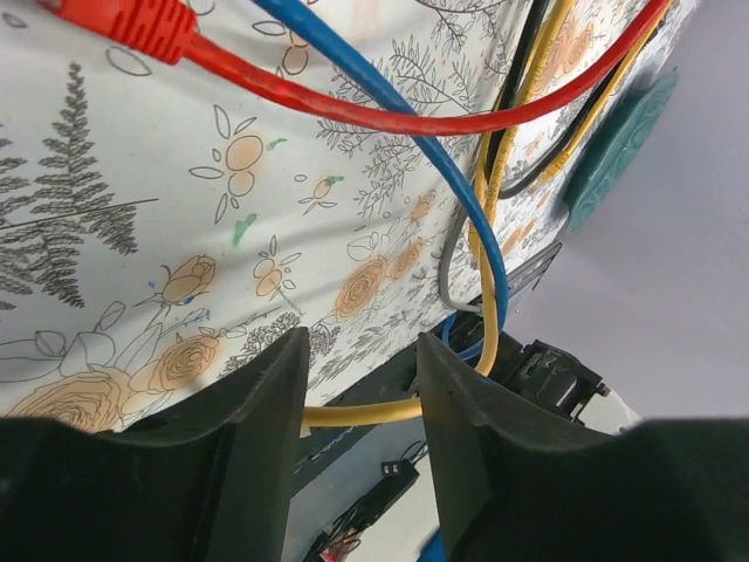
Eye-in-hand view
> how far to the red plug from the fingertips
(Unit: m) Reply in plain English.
From the fingertips, the distance to the red plug comes to 0.101 metres.
